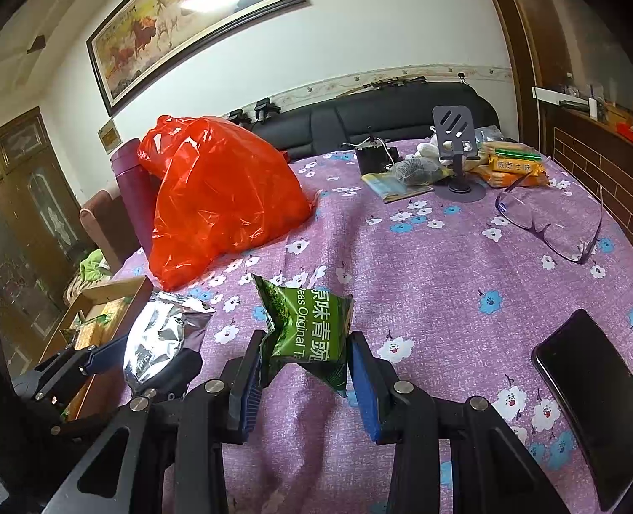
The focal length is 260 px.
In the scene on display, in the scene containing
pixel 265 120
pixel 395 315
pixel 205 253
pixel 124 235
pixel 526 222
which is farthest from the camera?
pixel 265 120

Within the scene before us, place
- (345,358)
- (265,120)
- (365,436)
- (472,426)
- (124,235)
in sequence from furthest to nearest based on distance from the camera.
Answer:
(265,120)
(124,235)
(365,436)
(345,358)
(472,426)

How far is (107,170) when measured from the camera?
6.382 ft

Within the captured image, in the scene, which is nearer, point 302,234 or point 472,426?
point 472,426

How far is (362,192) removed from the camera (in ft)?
1.27

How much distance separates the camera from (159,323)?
14.8cm

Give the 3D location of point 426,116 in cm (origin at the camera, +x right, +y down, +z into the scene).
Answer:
(58.6, -75.1, 114.3)

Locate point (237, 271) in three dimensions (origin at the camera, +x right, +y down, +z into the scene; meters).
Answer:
(-0.098, 0.017, 0.311)

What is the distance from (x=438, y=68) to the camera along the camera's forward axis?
1.11 m

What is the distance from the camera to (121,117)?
1562 millimetres

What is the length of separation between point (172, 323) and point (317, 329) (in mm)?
105

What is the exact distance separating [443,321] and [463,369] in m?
0.04

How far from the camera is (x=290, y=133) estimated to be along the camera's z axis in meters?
1.36

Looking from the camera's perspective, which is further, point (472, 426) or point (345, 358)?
point (345, 358)

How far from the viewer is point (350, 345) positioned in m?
0.11

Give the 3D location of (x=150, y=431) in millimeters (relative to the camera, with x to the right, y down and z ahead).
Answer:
(-48, 51, 51)

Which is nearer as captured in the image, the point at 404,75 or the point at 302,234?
the point at 302,234

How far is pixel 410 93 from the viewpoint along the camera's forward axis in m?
1.15

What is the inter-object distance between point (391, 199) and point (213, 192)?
0.24 meters

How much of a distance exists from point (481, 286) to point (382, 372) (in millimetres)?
163

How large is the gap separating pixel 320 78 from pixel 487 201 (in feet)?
4.83

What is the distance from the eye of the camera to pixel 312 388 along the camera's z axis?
0.16 meters
